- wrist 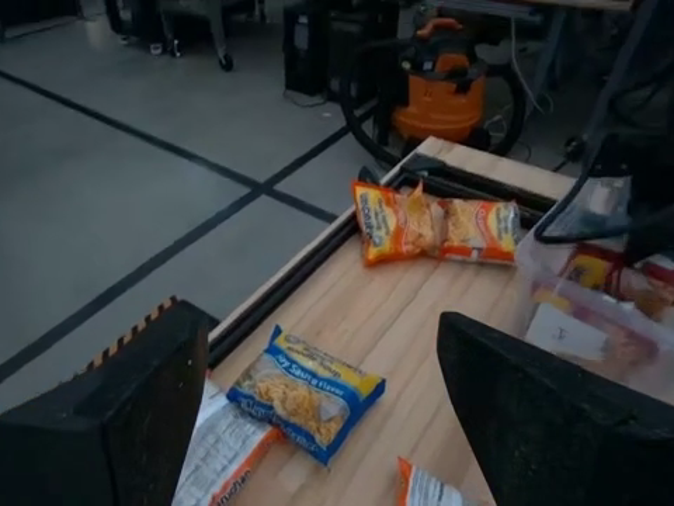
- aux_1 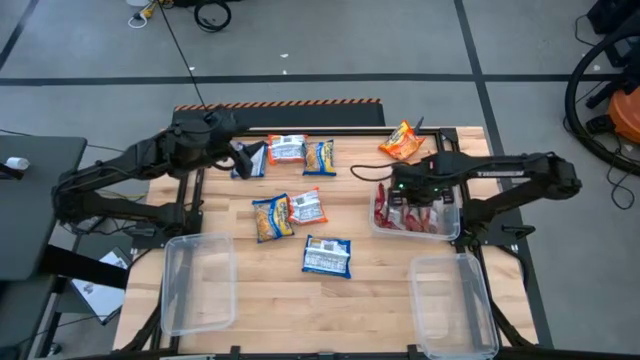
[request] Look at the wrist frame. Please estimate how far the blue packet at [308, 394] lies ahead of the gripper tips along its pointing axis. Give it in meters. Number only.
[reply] 0.275
